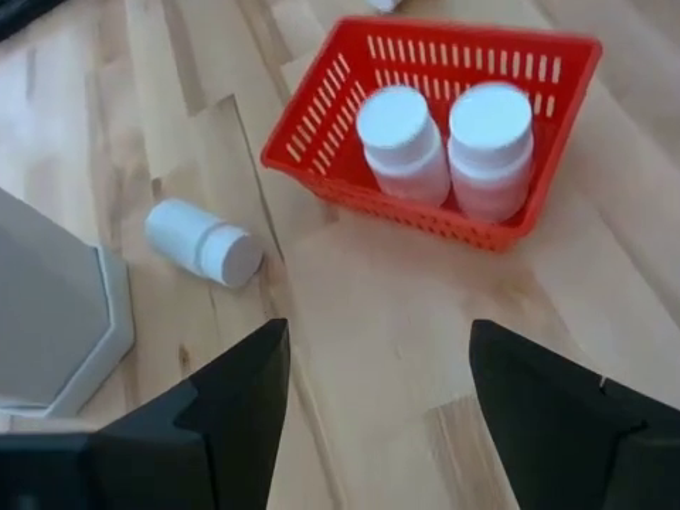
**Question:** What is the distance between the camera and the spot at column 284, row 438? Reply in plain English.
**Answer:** The camera is separated from the spot at column 284, row 438 by 253 millimetres.

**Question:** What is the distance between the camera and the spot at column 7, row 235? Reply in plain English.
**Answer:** The camera is separated from the spot at column 7, row 235 by 229 millimetres.

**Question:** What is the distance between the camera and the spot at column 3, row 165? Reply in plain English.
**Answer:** The camera is separated from the spot at column 3, row 165 by 445 millimetres.

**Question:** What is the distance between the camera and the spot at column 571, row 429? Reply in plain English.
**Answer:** The camera is separated from the spot at column 571, row 429 by 68 millimetres.

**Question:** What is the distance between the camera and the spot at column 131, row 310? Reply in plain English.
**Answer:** The camera is separated from the spot at column 131, row 310 by 318 millimetres.

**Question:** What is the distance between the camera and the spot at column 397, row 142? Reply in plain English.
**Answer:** The camera is separated from the spot at column 397, row 142 by 216 millimetres.

